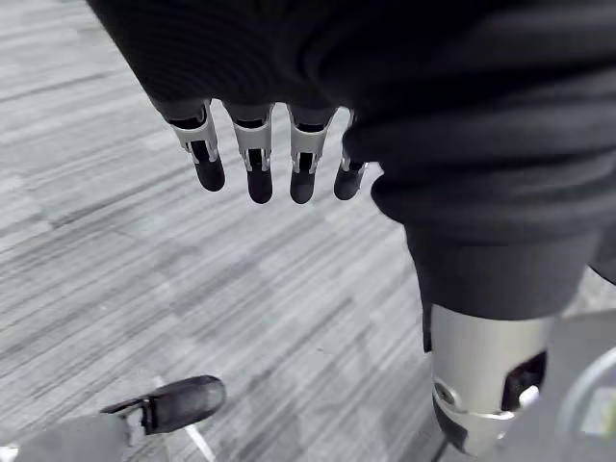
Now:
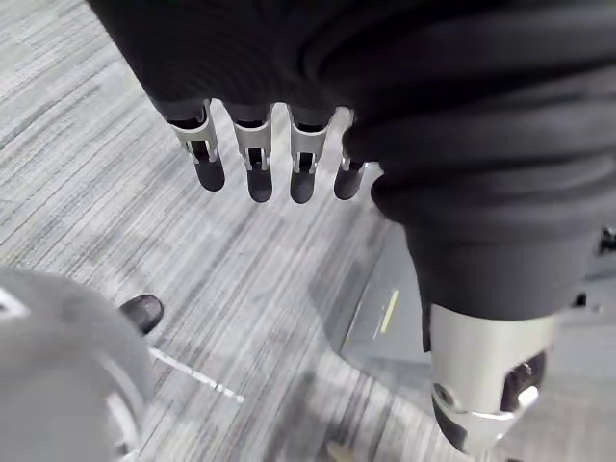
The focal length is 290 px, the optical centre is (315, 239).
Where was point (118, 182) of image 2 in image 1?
[227, 242]
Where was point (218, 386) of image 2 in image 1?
out of view
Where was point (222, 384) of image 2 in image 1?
out of view
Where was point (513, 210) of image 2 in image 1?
on the gripper
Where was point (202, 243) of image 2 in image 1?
[282, 327]
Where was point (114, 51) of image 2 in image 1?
hidden
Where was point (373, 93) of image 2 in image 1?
on the gripper
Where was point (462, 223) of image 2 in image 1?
on the gripper
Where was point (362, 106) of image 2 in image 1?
on the gripper
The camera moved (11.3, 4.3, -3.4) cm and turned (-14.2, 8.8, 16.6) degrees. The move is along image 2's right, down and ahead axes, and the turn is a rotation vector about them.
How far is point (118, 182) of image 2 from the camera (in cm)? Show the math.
Same point in image 1: (227, 242)
Lens distortion: small
Corrected for the turn = (227, 242) rotated by (14.2, -8.8, -16.6) degrees = (168, 202)
Parallax in x = 168 - 118 = 50 px
Pixels from centre = 168 - 315 = -147 px
Depth = (focal length * move right - pixels from centre * move ahead) / parallax = (290 * 11.3 - (-147) * (-3.4)) / 50 = (3277 - 499.8) / 50 = 2777.2 / 50 = 55.5 cm
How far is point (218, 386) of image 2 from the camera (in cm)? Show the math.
Same point in image 1: out of view, so can't triangulate
Depth ~ 53.7 cm
